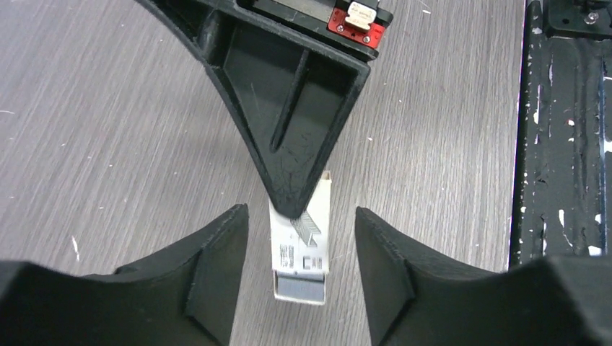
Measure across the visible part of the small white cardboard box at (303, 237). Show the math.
True size ≈ 2.8 cm
Edge pixels: (271, 236), (327, 238)
Size in pixels = √((327 - 271)² + (238 - 236)²) = 56 px
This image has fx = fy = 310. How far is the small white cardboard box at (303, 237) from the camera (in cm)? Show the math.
Distance = focal length · true size / size in pixels = 310 · 2.8 / 56 = 15.5 cm
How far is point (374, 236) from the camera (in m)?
0.11
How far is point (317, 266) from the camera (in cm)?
15.9
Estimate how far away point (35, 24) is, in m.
0.38
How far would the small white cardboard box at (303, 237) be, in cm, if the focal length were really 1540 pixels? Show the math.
Distance = focal length · true size / size in pixels = 1540 · 2.8 / 56 = 77.0 cm
